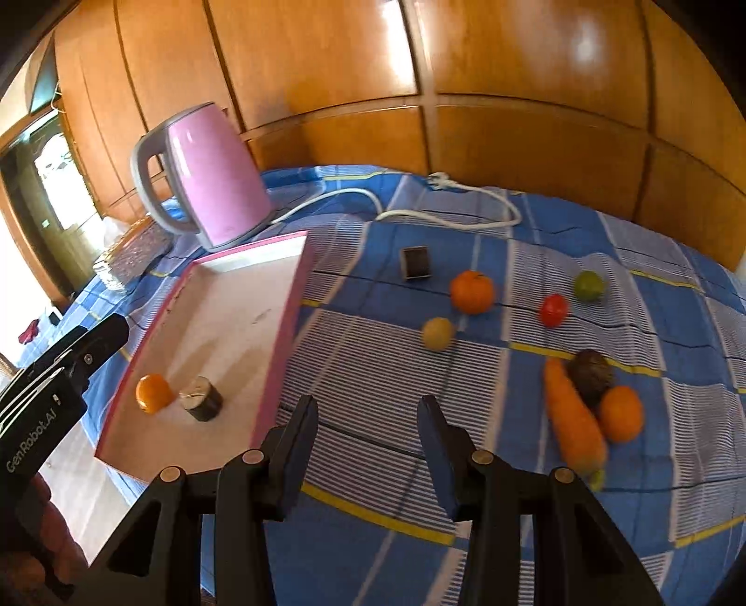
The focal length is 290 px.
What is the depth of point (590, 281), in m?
0.207
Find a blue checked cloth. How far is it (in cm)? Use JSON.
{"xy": [373, 364], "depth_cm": 21.9}
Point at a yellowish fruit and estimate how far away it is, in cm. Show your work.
Position in the image: (438, 333)
Edge pixels: (421, 334), (455, 334)
Apparent size = 455 - 421 = 34 px
Physical size ≈ 2.6 cm
Depth = focal length * physical size / apparent size = 290 * 2.6 / 34 = 22.2 cm
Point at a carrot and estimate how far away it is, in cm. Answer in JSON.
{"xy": [573, 420], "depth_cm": 13.7}
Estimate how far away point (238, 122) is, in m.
0.448
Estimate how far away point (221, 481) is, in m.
0.061
